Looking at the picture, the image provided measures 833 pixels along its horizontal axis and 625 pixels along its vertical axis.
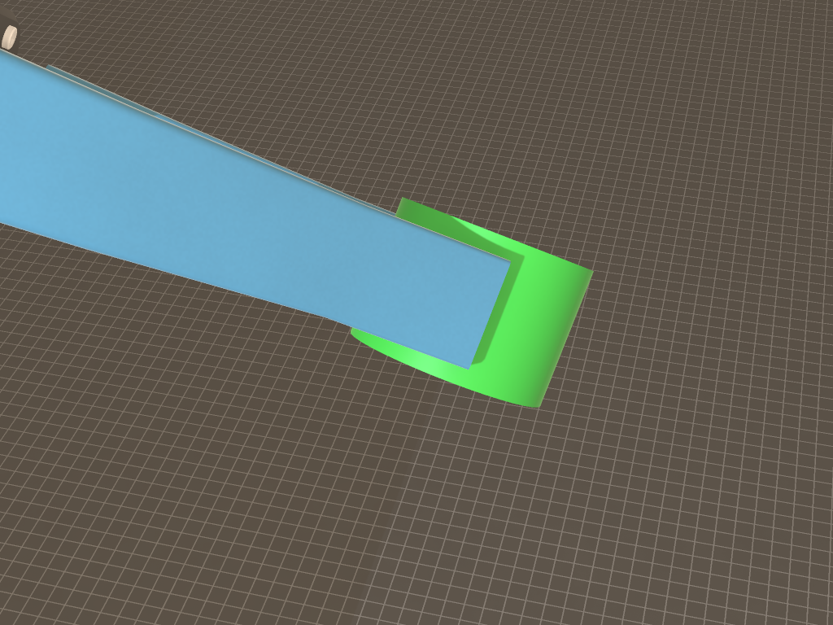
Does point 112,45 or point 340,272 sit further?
point 112,45

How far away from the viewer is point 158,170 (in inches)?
9.11

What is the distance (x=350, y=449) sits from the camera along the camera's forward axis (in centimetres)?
153.8

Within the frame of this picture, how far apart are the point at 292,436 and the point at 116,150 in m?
1.34

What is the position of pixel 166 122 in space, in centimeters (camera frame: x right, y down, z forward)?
(-4.3, -3.2, 23.1)

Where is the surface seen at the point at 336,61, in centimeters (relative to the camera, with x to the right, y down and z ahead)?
(-13.0, -40.9, 221.3)

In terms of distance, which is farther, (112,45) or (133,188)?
(112,45)

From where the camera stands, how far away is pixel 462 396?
1601 mm

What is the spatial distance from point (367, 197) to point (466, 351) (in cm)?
167.0

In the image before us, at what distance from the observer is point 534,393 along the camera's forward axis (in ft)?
0.90

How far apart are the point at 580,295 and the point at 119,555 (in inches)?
48.31

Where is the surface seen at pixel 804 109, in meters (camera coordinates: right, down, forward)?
(0.593, -0.310, 2.076)

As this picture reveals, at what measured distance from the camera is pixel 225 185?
0.24 metres

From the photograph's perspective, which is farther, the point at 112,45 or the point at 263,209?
the point at 112,45

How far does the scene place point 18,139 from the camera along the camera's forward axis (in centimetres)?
22.4

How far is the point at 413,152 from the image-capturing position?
200.3 cm

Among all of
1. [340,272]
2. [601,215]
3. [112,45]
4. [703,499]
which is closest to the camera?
[340,272]

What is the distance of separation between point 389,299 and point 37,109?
7.2 centimetres

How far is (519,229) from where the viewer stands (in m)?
1.85

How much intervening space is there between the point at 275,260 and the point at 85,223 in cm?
3.5

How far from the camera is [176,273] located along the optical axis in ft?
0.78

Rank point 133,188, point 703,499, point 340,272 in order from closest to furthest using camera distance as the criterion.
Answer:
point 133,188, point 340,272, point 703,499

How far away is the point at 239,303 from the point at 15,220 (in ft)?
5.00
